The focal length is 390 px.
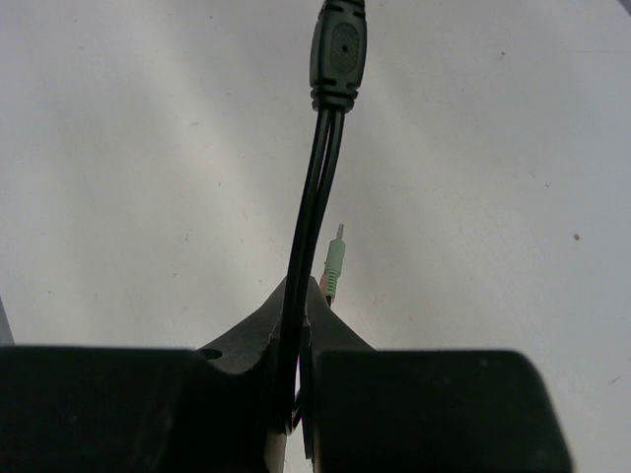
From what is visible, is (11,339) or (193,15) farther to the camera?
(193,15)

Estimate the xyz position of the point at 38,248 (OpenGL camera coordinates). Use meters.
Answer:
(-0.236, -0.005, -0.326)

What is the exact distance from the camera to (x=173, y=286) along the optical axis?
0.323 metres

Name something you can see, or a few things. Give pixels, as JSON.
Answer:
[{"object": "pale green plug", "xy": [333, 258]}]

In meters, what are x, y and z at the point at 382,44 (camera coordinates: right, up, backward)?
(0.069, 0.205, -0.398)

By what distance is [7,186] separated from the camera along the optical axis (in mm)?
339

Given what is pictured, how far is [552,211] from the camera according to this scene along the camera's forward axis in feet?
1.177

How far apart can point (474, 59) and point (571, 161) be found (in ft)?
0.465

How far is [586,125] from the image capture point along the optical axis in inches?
15.15

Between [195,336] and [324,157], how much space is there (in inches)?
10.42

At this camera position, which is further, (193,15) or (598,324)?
(193,15)

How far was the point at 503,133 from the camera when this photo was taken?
378 mm

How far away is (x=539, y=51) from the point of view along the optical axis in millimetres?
406

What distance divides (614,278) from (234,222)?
1.134 ft

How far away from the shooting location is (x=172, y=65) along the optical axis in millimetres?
380

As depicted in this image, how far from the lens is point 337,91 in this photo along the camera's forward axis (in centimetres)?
8.5

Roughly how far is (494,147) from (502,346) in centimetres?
18.8

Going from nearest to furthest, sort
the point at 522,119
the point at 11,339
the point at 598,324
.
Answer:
the point at 11,339
the point at 598,324
the point at 522,119
